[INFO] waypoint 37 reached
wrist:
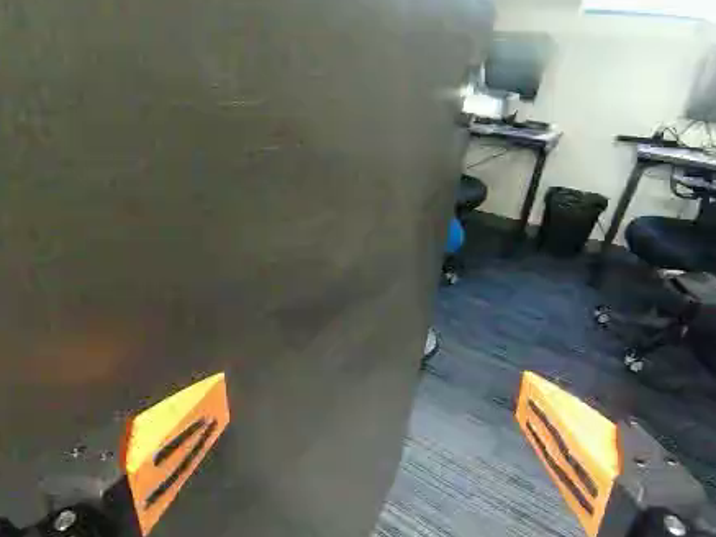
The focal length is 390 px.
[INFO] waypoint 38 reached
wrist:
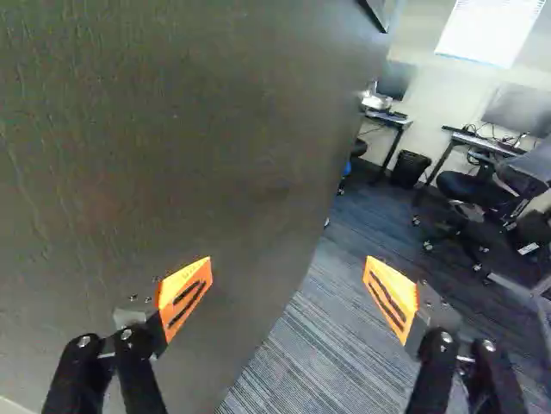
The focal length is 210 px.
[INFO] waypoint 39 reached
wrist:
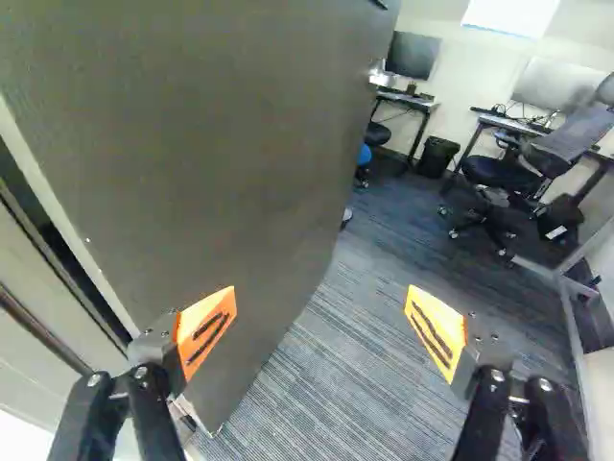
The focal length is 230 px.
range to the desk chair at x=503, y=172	1.60 metres
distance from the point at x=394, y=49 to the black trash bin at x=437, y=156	1.21 metres
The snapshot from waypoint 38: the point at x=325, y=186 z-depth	0.66 metres
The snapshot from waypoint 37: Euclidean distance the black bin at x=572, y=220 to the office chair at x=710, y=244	1.14 metres
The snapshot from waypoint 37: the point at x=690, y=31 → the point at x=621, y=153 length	0.67 metres
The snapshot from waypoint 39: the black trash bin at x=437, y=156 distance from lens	2.62 metres
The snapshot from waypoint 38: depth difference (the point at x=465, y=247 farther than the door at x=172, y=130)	1.53 metres
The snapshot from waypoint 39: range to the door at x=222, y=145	0.29 metres
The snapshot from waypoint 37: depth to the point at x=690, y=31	2.15 metres
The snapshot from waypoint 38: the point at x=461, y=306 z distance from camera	1.27 metres
